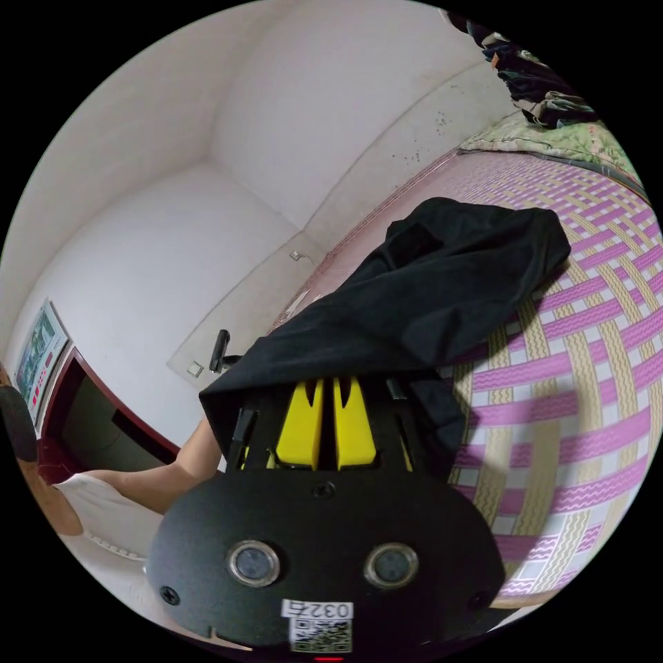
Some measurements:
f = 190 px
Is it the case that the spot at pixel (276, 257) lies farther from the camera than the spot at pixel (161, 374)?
yes
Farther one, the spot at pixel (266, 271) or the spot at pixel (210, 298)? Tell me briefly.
The farther one is the spot at pixel (266, 271).
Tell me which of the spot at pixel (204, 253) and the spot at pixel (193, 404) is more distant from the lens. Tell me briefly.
The farther one is the spot at pixel (204, 253).
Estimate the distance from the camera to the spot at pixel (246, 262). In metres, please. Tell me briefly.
1.75 metres from the camera.
